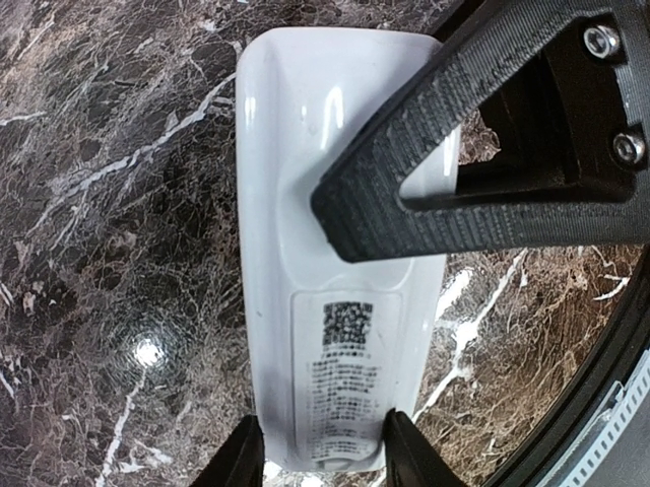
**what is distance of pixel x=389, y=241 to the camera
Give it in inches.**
About 2.4 inches.

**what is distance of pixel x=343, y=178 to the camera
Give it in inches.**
About 2.3 inches.

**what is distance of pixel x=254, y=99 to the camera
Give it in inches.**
About 2.6 inches.

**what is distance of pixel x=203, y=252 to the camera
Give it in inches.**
About 7.6 inches.

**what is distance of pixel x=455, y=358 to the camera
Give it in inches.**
About 8.0 inches.

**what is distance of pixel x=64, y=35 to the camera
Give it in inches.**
About 7.3 inches.

